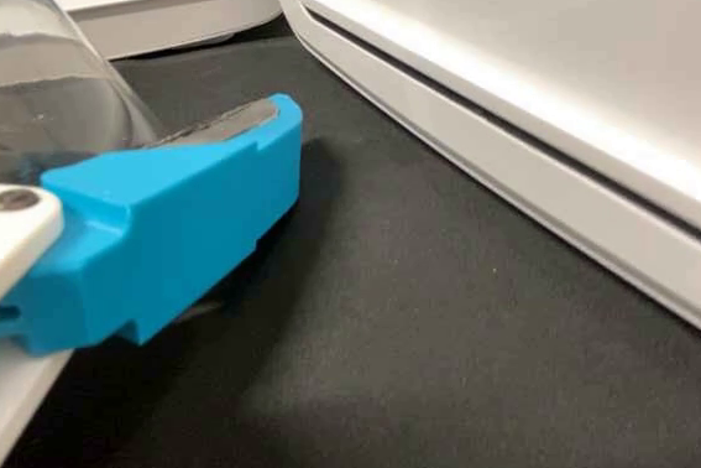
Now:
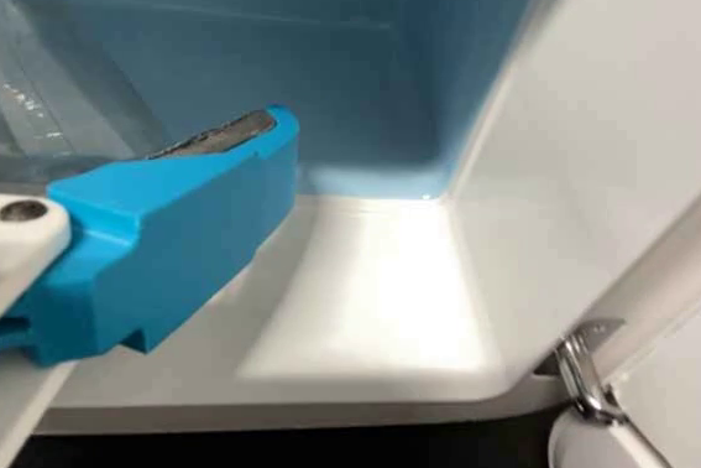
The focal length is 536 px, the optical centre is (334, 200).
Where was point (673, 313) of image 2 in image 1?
out of view
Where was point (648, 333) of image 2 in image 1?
out of view
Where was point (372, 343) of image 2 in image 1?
out of view
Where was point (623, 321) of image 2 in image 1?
out of view
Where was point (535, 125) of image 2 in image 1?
out of view
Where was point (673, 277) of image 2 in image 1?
out of view
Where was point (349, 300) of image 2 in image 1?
out of view
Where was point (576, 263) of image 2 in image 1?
out of view
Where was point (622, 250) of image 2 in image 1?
out of view
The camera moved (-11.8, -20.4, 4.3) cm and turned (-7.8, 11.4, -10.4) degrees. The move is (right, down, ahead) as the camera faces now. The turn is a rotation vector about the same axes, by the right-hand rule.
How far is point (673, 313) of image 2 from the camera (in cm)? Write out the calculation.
Same point in image 1: out of view, so can't triangulate
Depth ≈ 12.3 cm
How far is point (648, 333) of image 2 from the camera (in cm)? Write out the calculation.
Same point in image 1: out of view, so can't triangulate
Depth ≈ 13.0 cm
